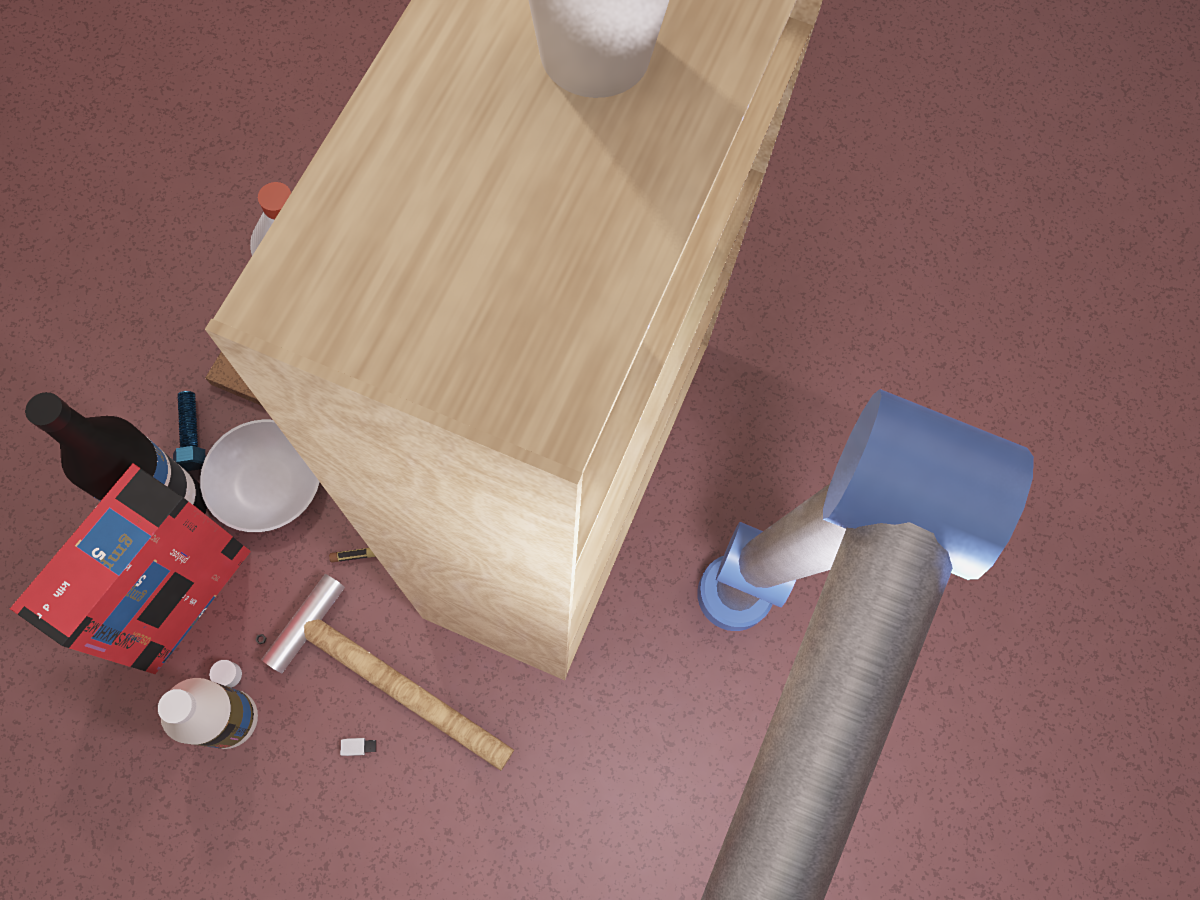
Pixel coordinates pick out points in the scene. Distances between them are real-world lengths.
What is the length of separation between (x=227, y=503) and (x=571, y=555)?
720mm

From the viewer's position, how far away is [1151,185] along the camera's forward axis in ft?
4.34

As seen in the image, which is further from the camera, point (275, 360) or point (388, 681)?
point (388, 681)

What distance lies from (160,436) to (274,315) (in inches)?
32.28

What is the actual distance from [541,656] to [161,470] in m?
0.42

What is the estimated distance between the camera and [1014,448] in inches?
16.45

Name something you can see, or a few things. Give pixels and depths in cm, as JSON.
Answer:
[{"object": "cap", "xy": [226, 673], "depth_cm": 105.0}, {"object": "box", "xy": [132, 575], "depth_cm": 90.7}]

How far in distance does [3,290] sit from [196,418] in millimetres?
306

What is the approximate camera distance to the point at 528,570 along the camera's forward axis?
607 mm

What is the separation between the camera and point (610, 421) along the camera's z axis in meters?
0.60

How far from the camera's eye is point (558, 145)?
45.6cm

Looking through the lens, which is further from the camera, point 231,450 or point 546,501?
point 231,450

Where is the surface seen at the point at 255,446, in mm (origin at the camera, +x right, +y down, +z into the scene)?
(-395, -4, 1146)

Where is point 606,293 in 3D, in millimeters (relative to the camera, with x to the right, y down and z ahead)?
(3, -68, 433)

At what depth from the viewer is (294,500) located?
1129 millimetres

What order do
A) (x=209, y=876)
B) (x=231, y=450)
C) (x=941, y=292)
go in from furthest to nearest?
(x=941, y=292), (x=231, y=450), (x=209, y=876)

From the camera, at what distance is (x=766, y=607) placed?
42.58 inches

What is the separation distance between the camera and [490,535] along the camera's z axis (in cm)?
56.0
